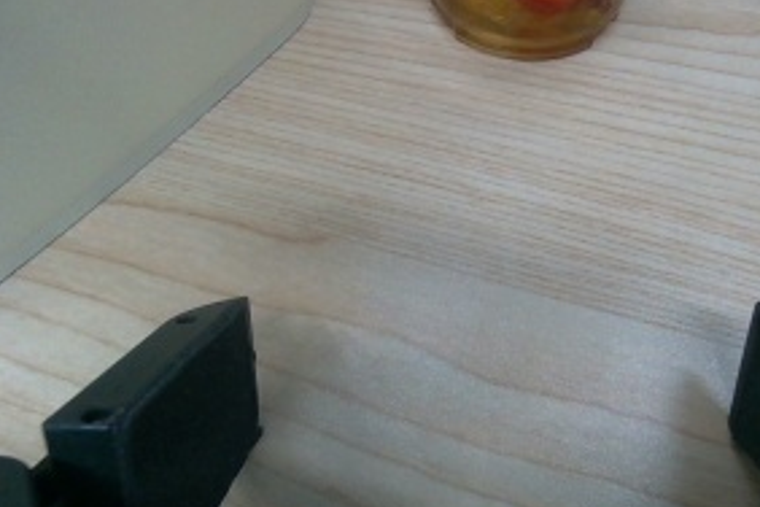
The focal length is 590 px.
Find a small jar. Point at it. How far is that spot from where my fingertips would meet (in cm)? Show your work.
Where the fingertips would meet: at (482, 341), depth ≈ 11.2 cm
Small jar: at (526, 12), depth ≈ 13.2 cm
Forward = object depth − fingertip depth = 13.2 − 11.2 = 2.0 cm
Right of the fingertips ≈ 1.2 cm
Down from the fingertips ≈ -7.3 cm
Distance = √(forward² + right² + down²) = √(2.0² + 1.2² + (-7.3)²) = 7.7 cm
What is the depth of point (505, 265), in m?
0.116
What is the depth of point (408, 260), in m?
0.116
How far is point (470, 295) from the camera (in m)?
0.113
